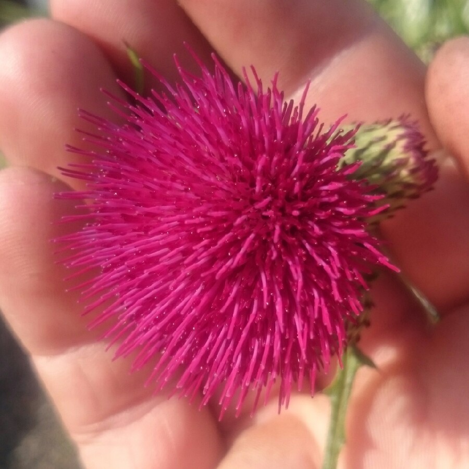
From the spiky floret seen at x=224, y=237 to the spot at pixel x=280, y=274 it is 0.009 metres.
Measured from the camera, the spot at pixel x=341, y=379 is 0.114 metres away.
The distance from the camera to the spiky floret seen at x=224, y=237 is 0.095 metres.
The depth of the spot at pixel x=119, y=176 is 0.103 metres.
